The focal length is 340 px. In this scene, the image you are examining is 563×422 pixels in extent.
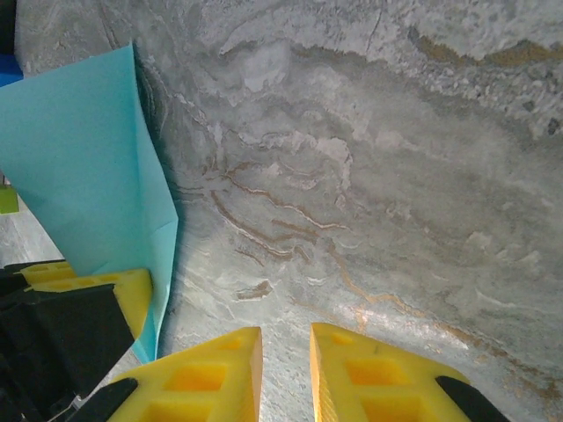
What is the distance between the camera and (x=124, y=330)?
0.597 feet

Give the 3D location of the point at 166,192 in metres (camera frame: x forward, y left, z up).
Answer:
(0.184, 0.062, 0.010)

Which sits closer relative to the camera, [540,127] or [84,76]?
[540,127]

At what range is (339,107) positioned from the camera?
0.361ft

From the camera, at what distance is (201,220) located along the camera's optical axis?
0.561 feet

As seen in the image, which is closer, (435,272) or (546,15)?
(546,15)

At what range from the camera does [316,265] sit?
0.415 feet

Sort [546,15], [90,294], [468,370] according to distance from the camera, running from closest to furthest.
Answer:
[546,15]
[468,370]
[90,294]

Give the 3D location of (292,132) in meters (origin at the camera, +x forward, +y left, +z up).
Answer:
(0.124, -0.004, 0.029)

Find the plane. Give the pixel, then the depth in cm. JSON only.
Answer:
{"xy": [88, 158], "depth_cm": 18.8}

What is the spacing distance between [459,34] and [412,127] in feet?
0.080

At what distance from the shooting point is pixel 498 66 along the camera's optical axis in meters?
0.080

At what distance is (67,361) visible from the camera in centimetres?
16.3

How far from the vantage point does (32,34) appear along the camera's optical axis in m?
0.297

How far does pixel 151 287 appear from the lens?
211 millimetres

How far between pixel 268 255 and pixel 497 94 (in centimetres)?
9.5

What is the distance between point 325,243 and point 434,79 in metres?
0.061

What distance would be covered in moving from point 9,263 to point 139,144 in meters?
0.518
